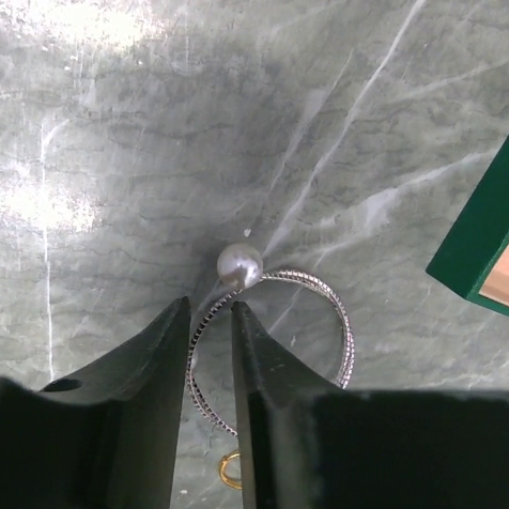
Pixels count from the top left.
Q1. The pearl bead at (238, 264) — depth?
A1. 0.14 m

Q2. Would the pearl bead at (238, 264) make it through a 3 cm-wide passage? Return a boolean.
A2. true

